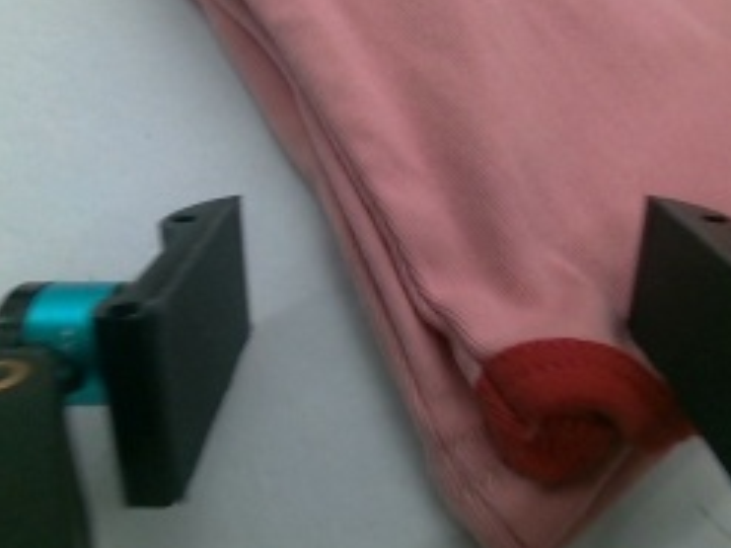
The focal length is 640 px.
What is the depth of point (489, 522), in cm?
8.1
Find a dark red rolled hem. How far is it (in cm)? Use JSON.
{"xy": [563, 407], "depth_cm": 8.0}
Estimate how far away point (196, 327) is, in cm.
7.4
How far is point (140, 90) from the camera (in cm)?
12.8
